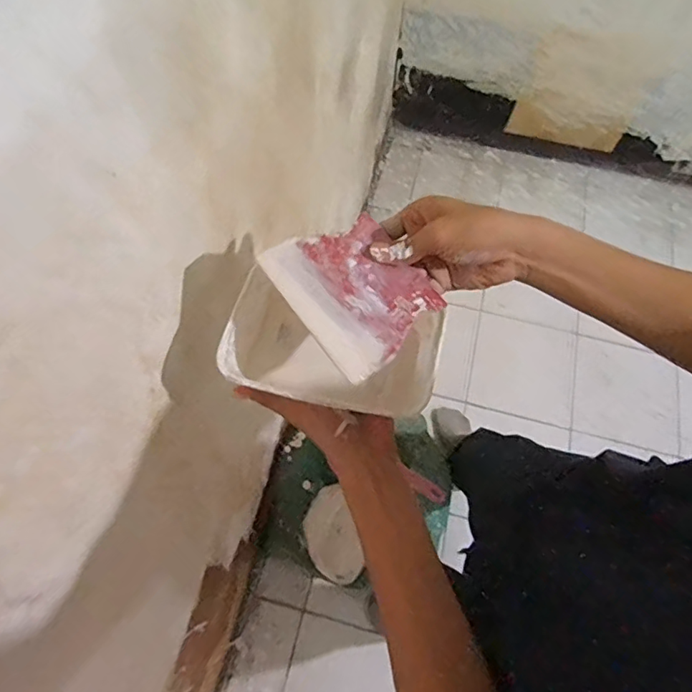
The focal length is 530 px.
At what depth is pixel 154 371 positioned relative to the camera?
0.455 metres

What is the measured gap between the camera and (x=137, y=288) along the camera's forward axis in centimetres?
39.2

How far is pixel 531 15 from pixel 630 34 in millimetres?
277

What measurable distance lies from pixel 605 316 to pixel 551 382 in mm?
1186

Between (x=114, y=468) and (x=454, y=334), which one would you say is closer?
(x=114, y=468)

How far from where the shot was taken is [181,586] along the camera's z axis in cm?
76.0

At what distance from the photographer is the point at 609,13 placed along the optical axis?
133.1cm

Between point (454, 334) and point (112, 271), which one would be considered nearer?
point (112, 271)

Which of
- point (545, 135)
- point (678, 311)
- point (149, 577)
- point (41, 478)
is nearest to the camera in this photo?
point (41, 478)

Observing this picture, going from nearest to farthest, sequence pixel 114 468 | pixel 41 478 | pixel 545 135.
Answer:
pixel 41 478, pixel 114 468, pixel 545 135

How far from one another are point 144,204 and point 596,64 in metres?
1.604

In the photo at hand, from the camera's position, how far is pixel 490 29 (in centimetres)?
145.1

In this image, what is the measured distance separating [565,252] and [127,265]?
0.323 meters

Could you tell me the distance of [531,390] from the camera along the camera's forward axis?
5.113 feet

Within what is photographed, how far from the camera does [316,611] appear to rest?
1.324 metres

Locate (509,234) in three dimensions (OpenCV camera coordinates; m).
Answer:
(0.125, -0.086, 0.394)

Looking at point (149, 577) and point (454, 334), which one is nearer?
point (149, 577)

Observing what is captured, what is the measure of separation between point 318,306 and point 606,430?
4.415 ft

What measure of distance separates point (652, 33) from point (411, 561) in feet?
5.277

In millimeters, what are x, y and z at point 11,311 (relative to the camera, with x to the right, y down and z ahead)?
(-168, -18, 270)

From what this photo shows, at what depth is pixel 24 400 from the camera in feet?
0.992

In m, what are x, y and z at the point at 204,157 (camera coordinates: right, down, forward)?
(-0.119, -0.159, 0.434)

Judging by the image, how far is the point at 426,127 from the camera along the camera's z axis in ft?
6.095
